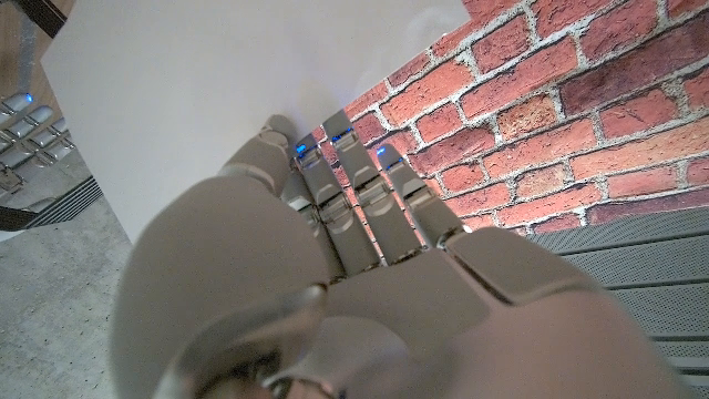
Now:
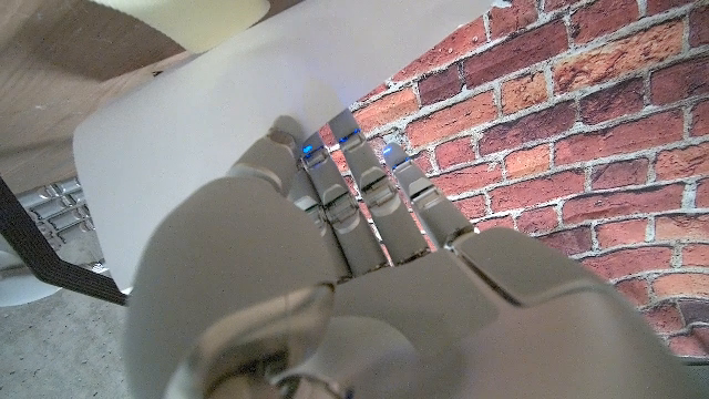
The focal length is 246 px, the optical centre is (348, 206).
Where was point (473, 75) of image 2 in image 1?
out of view
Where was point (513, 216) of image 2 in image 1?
[576, 34]
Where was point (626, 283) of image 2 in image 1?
out of view
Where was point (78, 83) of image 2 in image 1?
out of view
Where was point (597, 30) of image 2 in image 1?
out of view
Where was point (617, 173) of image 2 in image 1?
out of view
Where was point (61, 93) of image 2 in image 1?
out of view
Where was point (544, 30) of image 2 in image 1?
out of view
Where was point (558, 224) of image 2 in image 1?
[660, 21]
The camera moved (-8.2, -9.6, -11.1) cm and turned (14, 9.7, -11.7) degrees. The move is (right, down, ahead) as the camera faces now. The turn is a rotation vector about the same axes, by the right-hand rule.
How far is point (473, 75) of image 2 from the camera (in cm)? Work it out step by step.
Match in image 1: out of view, so can't triangulate
Estimated depth ≈ 52.6 cm
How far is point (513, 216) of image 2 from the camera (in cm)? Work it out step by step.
Match in image 1: (576, 34)
Lens distortion: small, but non-square pixels can throw off triangulation
Estimated depth ≈ 60.8 cm
